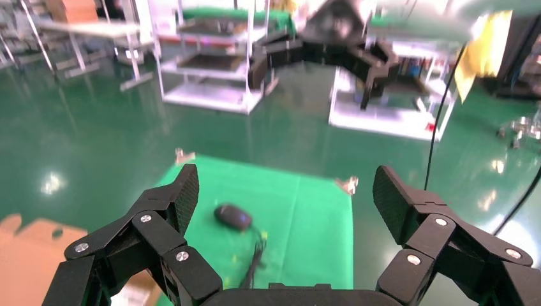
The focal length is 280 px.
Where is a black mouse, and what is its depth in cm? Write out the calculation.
Position in the image: (229, 215)
Endpoints: (216, 208), (249, 224)
Apparent size = sqrt((249 - 216)^2 + (224 - 208)^2) = 37 px
Actual size ≈ 9.3 cm
Distance = focal length * actual size / apparent size = 280 * 9.3 / 37 = 70.4 cm
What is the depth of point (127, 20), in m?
3.031
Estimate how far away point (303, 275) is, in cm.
57.7
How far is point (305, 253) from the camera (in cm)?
61.8
